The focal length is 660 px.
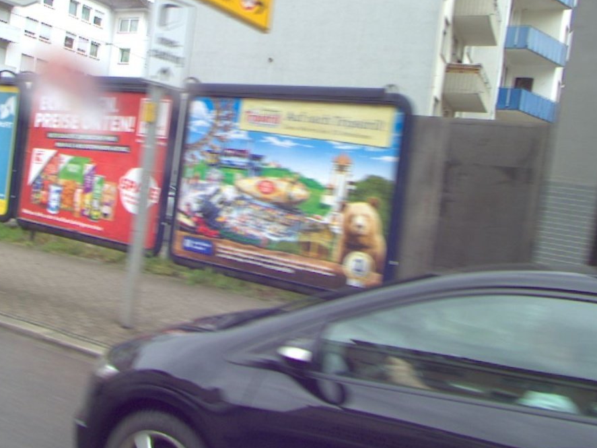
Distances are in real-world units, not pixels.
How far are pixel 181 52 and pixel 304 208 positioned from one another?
3.41 m

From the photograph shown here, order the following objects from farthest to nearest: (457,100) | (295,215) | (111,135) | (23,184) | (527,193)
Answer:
(457,100) > (23,184) > (111,135) > (295,215) > (527,193)

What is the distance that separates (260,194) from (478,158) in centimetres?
314

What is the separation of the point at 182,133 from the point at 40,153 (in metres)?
3.47

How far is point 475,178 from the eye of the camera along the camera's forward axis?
343 inches

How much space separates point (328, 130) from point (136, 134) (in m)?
3.58

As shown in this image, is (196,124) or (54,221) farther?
(54,221)

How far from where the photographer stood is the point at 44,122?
12239mm

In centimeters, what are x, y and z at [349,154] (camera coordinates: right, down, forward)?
(68, -94, 940)

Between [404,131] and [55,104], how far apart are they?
22.4 feet

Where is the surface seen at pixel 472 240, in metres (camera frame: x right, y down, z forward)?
(2.15, 0.20, 8.71)

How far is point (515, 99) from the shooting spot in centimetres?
3197

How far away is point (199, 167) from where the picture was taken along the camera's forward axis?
10.6 meters

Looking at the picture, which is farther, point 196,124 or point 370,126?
point 196,124

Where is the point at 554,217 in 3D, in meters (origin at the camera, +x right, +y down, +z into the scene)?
(2.96, -0.08, 8.22)

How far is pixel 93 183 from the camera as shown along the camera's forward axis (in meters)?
11.6

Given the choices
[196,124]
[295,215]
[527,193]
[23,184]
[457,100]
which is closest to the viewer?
[527,193]

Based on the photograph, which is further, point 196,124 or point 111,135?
point 111,135

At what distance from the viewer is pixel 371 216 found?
363 inches

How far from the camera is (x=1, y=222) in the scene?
42.0 ft

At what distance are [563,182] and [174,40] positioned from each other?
188 inches

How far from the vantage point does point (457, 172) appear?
883 cm

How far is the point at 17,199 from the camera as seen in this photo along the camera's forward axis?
40.9 feet
